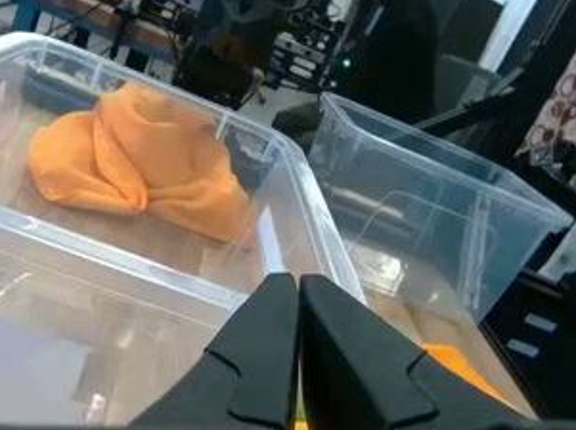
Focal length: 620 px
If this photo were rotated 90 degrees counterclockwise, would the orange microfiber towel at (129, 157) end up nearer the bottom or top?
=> bottom
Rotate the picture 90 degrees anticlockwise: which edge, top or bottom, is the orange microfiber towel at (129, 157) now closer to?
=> bottom
